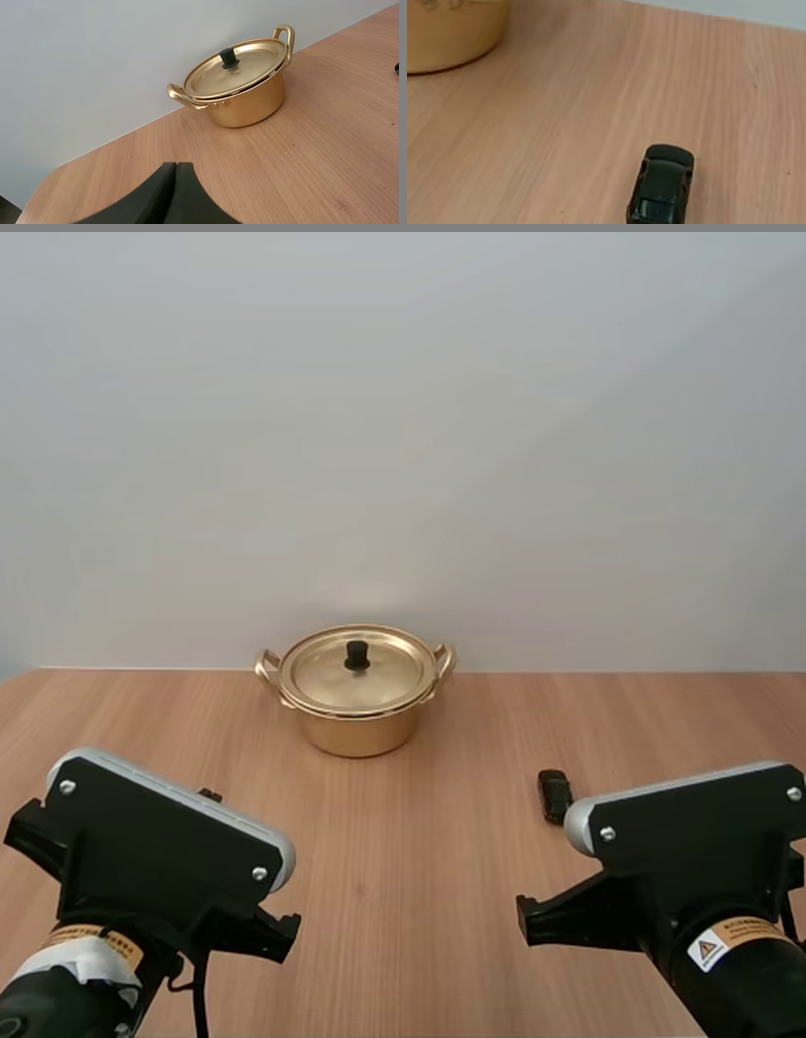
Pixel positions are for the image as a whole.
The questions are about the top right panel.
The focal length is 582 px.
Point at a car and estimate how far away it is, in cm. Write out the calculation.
Position in the image: (661, 194)
Edges: (633, 188), (687, 201)
Span in the image = sqrt((687 - 633)^2 + (201 - 188)^2) = 56 px
True span ≈ 2.7 cm
Depth = focal length * true span / span in the image = 582 * 2.7 / 56 = 28.1 cm
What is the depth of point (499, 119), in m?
0.345
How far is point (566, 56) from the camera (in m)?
0.412
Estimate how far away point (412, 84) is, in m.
0.365
